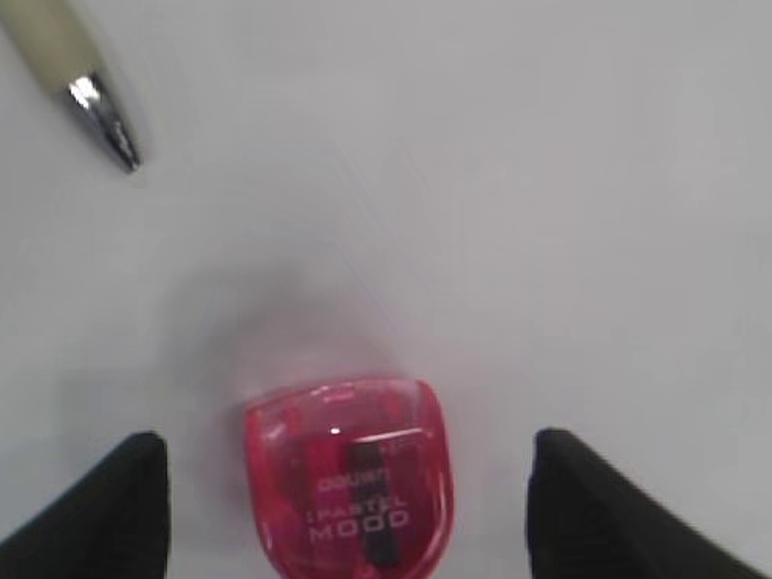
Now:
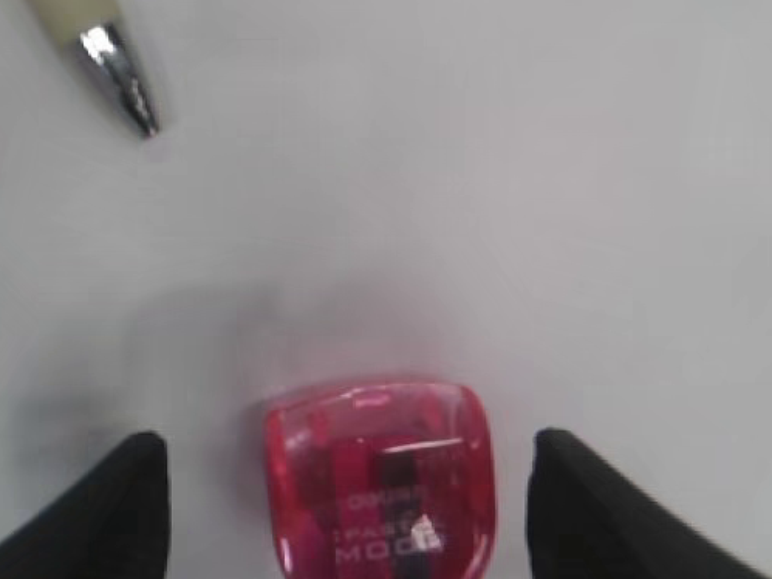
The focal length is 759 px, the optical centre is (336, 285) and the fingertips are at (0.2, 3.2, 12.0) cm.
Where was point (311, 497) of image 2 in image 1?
[287, 483]
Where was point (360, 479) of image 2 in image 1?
[329, 466]
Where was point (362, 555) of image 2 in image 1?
[334, 533]
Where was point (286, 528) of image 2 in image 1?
[266, 511]
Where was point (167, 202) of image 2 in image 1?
[152, 227]
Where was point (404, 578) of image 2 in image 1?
[373, 553]
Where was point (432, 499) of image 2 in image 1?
[395, 482]
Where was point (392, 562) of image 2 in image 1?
[361, 539]
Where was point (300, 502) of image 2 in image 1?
[277, 487]
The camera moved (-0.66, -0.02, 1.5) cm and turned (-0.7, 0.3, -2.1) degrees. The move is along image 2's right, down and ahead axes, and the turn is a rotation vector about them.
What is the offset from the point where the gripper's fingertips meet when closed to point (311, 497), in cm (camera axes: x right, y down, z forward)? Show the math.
Same point in image 1: (287, 483)
Lens distortion: small
Without the rotation = (287, 483) rotated by (0.7, -0.3, 2.1) degrees = (276, 471)
Shift in x = 276 - 311 = -35 px
Pixels from centre = 276 - 336 = -60 px
Depth = (focal length × move right - pixels from centre × move ahead) / shift = (759 × (-0.66) - (-60) × 1.5) / (-35) = (-500.94 - (-90)) / (-35) = -410.94 / (-35) = 11.7 cm
Right of the camera = (x - centre x) × depth / focal length = (311 - 336) × 11.7 / 759 = -0.4 cm
Down from the camera = (y - centre y) × depth / focal length = (497 - 285) × 11.7 / 759 = 3.3 cm
Offset = (right, down, depth) - fingertips = (-0.4, 3.3, 11.7) - (0.2, 3.2, 12.0) = (-0.6, 0.1, -0.3) cm
Would the fingertips close on that exact spot? yes
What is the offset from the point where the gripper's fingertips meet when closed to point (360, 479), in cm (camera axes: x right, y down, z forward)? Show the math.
Same point in image 1: (329, 466)
Lens distortion: small
Without the rotation = (329, 466) rotated by (0.7, -0.3, 2.1) degrees = (319, 456)
Shift in x = 319 - 360 = -41 px
Pixels from centre = 319 - 336 = -17 px
Depth = (focal length × move right - pixels from centre × move ahead) / shift = (759 × (-0.66) - (-17) × 1.5) / (-41) = (-500.94 - (-25.5)) / (-41) = -475.44 / (-41) = 11.6 cm
Right of the camera = (x - centre x) × depth / focal length = (360 - 336) × 11.6 / 759 = 0.4 cm
Down from the camera = (y - centre y) × depth / focal length = (479 - 285) × 11.6 / 759 = 3.0 cm
Offset = (right, down, depth) - fingertips = (0.4, 3.0, 11.6) - (0.2, 3.2, 12.0) = (0.2, -0.2, -0.4) cm
Would the fingertips close on that exact spot? yes
